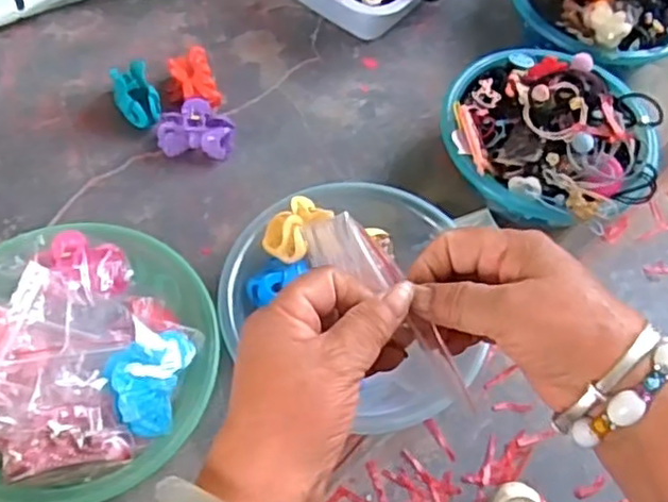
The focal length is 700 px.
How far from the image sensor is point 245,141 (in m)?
0.786

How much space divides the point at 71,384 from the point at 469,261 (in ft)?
1.190

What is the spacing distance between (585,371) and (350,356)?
99 millimetres

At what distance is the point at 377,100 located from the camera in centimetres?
84.4

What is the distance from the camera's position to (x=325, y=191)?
69.2cm

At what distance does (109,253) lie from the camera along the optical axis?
59.7 centimetres

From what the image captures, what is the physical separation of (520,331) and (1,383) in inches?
16.37

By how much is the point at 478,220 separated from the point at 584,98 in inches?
6.62

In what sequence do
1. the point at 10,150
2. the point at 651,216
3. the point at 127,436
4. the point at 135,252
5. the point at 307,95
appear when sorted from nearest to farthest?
1. the point at 127,436
2. the point at 135,252
3. the point at 10,150
4. the point at 307,95
5. the point at 651,216

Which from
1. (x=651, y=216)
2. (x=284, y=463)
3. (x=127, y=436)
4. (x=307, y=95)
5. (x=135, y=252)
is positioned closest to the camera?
(x=284, y=463)

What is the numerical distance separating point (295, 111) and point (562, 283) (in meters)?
0.563

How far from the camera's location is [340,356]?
0.989ft

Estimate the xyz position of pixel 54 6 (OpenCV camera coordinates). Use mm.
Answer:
(-345, -302, 859)

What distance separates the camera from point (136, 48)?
84.1cm

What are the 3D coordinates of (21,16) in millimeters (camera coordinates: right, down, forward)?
(-377, -283, 840)

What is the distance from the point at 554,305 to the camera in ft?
0.974

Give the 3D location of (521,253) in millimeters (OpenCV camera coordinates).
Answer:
(87, 1, 321)

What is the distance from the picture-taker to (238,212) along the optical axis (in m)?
0.742

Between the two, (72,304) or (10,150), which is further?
(10,150)

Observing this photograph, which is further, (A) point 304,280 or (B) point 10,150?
(B) point 10,150

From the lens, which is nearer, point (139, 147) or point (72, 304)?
point (72, 304)

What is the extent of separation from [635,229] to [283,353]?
33.57 inches

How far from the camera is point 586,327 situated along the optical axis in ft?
0.957
